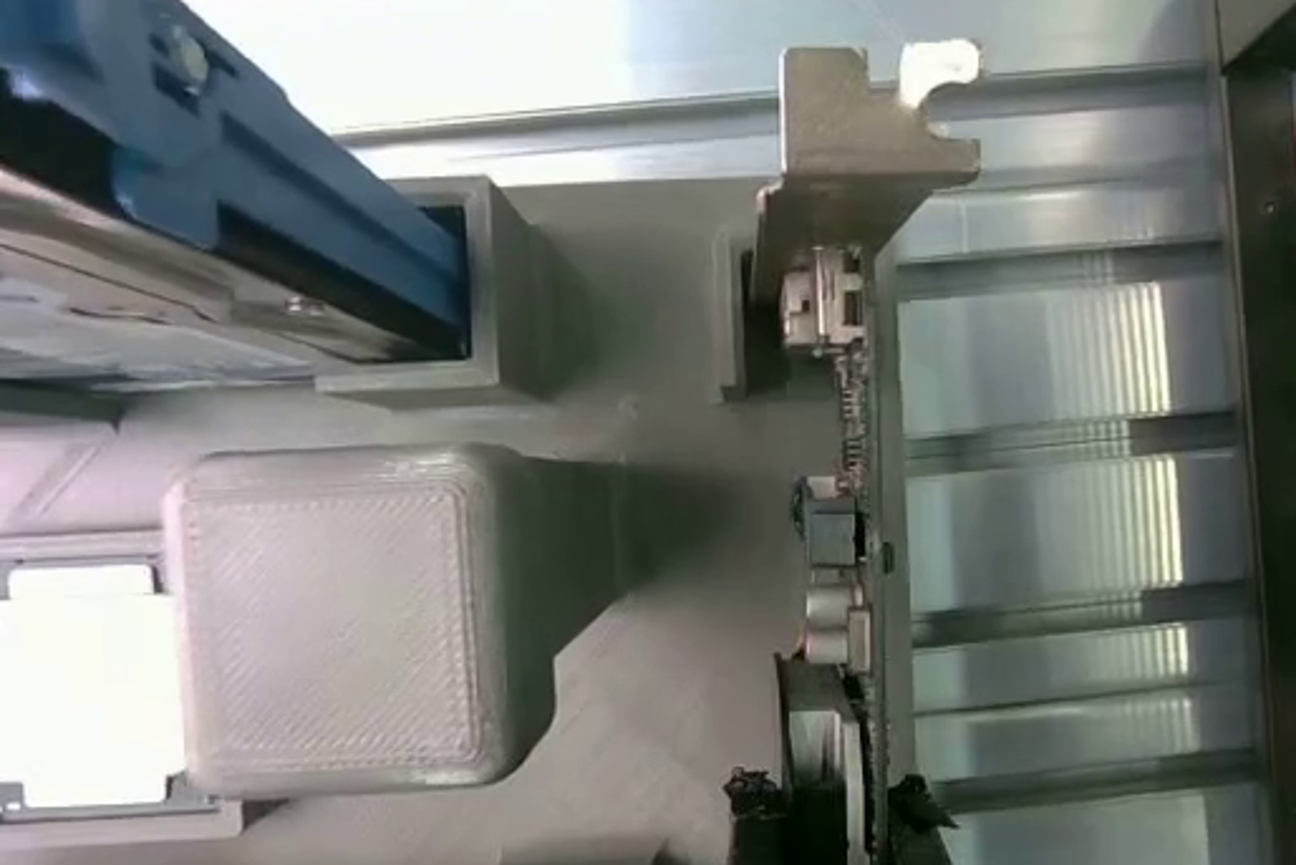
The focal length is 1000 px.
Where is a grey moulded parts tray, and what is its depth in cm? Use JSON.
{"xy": [381, 601], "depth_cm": 8.1}
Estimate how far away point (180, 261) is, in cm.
10.8
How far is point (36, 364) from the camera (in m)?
0.170
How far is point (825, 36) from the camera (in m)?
0.224
